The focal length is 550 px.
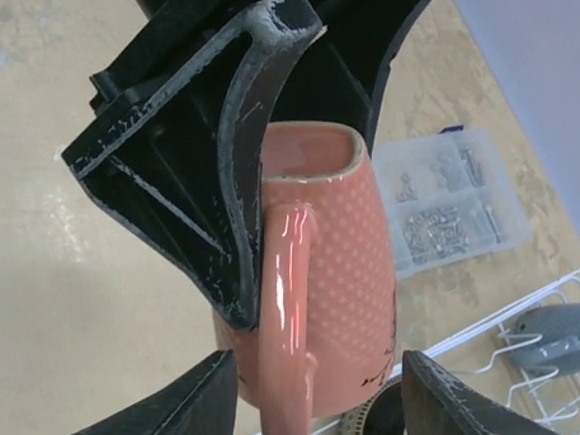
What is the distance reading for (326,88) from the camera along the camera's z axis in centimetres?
22.6

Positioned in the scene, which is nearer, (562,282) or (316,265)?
(316,265)

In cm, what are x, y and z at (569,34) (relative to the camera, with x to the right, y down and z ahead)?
(32.1, -21.0, 60.9)

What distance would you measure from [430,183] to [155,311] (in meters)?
0.303

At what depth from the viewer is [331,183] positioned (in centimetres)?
18.4

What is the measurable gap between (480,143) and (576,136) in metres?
0.137

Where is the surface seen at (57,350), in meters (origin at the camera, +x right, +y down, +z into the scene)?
(-0.182, 0.105, 0.443)

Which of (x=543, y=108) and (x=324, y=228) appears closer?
(x=324, y=228)

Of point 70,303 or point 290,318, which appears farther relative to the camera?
point 70,303

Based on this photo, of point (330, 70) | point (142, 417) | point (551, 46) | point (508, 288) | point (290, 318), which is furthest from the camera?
point (551, 46)

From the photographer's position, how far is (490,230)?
1.861 ft

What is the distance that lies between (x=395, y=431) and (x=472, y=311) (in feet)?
0.649

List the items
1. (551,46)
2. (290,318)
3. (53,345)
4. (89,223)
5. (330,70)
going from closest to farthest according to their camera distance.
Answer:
(290,318)
(330,70)
(53,345)
(89,223)
(551,46)

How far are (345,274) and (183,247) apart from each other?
0.188 feet

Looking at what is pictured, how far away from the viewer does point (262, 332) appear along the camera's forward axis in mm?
178

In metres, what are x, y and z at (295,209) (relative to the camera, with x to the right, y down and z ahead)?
(0.002, -0.003, 0.183)

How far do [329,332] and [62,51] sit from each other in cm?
45.7

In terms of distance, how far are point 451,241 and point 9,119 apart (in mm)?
430

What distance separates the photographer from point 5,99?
50.6cm

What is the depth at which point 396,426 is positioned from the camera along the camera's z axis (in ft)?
1.352

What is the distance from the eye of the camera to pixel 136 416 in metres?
0.091

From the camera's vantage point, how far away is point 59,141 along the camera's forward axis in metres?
0.506

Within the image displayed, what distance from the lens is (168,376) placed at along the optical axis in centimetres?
45.9
